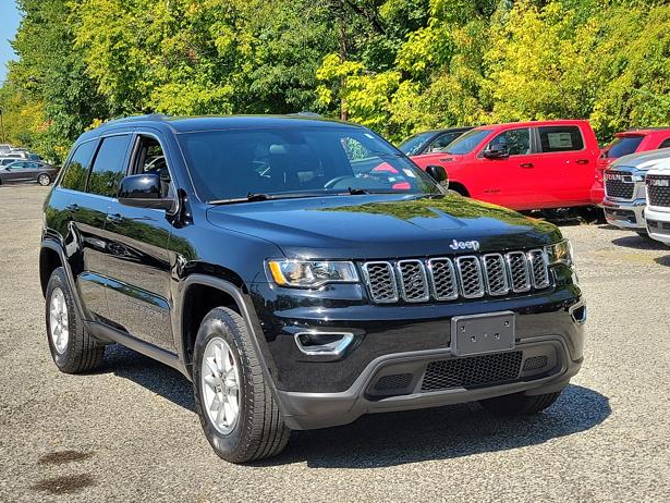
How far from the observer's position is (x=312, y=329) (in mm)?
4753

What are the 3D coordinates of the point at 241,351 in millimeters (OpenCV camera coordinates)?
(-437, 465, 5014)

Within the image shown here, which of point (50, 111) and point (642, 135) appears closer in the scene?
point (642, 135)

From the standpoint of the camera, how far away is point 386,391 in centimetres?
490

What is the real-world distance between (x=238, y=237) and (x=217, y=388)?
2.53ft

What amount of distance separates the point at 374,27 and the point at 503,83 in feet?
43.5

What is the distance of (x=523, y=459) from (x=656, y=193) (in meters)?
8.34

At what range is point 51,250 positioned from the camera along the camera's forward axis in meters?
8.01

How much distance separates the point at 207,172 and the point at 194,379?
3.93ft

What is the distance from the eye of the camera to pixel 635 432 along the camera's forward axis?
5713 mm

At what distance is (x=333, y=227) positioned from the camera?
509 centimetres

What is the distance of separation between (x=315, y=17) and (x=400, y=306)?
32624mm

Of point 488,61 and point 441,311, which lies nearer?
point 441,311

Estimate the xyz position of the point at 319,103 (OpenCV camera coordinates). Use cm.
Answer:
(-53, -511, 3727)

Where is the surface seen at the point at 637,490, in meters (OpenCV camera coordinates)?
(1.34, 1.06, 4.75)

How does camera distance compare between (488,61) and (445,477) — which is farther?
(488,61)

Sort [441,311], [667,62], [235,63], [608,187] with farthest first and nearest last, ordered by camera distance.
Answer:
1. [235,63]
2. [667,62]
3. [608,187]
4. [441,311]

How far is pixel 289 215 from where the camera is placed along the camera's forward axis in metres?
5.38

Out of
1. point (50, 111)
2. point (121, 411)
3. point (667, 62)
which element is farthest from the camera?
point (50, 111)

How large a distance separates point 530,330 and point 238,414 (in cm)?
145

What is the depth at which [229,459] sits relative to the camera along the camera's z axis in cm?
525

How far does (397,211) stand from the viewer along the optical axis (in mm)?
5493

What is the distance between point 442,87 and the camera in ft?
90.1
